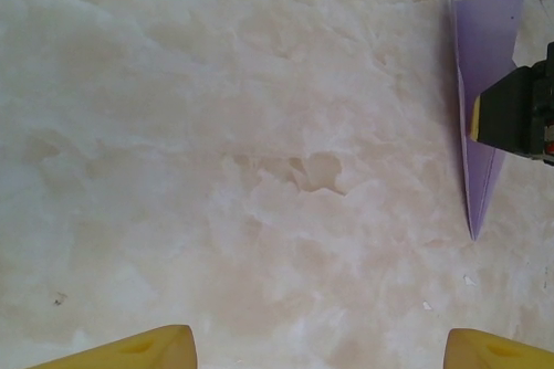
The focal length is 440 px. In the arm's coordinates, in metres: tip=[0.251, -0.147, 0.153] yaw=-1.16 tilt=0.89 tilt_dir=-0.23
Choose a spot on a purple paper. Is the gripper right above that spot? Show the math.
Purple paper: at (487, 20)
Where the gripper would land: (142, 312)
Gap right in the picture ≈ 0.232 m
Gap up in the picture ≈ 0.221 m
Picture right, in the arm's axes = (cos(yaw), sin(yaw)) = (cos(-1.16), sin(-1.16)) = (0.399, -0.917)
Picture up, in the arm's axes = (-sin(yaw), cos(yaw)) = (0.917, 0.399)
Move = gap right × picture right + gap up × picture up = 0.232 × (0.399, -0.917) + 0.221 × (0.917, 0.399) = (0.295, -0.125) m
Target = tip + move = (0.251, -0.147) + (0.295, -0.125) = (0.546, -0.272) m
Length of the move = √(0.295² + (-0.125)²) = 0.320 m
Lined up (within 0.02 m)? 0.320 ≥ 0.02, so no
